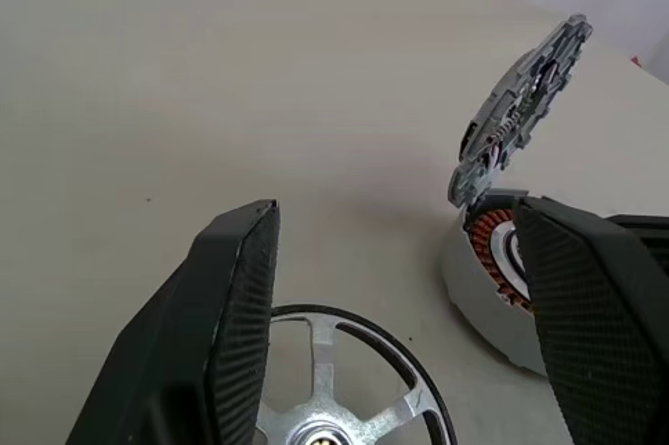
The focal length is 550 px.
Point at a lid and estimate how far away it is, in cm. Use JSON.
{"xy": [520, 98], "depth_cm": 20.7}
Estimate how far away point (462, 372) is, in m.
0.212
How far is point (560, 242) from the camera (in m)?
0.084
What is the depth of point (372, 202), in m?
0.272
